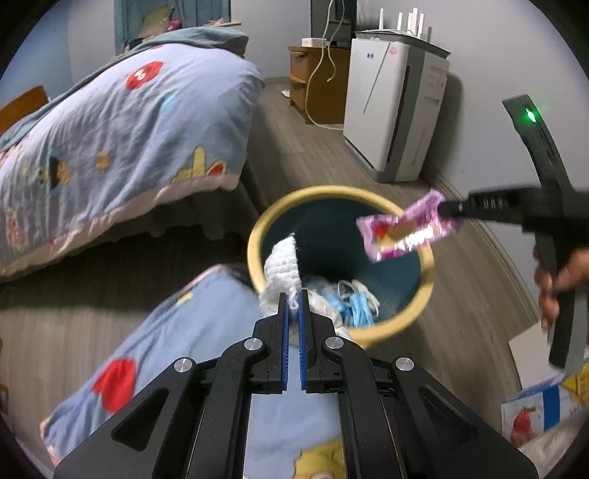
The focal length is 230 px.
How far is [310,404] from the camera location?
19.5 centimetres

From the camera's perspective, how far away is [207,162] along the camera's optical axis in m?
0.26

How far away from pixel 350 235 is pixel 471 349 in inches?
18.53

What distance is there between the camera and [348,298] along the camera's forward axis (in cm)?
45.2

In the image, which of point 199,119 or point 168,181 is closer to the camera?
point 199,119

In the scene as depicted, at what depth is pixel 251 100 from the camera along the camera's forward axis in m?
0.28

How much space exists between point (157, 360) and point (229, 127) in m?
0.31

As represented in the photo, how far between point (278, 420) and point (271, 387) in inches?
7.13

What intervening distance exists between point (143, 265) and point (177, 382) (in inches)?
26.52

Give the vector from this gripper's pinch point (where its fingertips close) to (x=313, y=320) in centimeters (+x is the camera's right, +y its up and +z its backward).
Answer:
(0.9, 0.0, 3.3)

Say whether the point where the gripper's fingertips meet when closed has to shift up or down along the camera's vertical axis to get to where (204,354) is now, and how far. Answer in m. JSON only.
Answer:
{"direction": "down", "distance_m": 0.094}

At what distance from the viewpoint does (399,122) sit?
2.143ft

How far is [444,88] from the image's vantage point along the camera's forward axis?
0.54 meters

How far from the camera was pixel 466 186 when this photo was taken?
67.2cm

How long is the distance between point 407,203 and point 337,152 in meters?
0.43

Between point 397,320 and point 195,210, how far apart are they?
1.384 feet

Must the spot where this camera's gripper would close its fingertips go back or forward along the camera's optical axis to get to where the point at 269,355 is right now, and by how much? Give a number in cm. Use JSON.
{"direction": "back", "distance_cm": 5.5}

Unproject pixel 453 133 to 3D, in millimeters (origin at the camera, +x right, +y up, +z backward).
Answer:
(625, 430, -651)

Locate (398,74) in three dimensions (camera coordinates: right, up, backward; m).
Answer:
(0.334, 0.540, -0.519)

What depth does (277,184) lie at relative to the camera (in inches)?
32.65

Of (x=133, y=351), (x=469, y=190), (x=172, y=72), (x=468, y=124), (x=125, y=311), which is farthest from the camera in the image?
(x=469, y=190)

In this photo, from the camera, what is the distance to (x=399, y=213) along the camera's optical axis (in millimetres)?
340

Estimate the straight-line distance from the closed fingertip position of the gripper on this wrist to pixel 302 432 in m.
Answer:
0.17

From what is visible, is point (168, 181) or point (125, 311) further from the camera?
point (125, 311)

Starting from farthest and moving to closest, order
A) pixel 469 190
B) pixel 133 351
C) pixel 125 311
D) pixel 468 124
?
pixel 469 190
pixel 468 124
pixel 125 311
pixel 133 351

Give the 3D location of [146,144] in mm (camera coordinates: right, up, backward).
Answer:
(-228, 152, -270)

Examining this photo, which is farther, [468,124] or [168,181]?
[468,124]
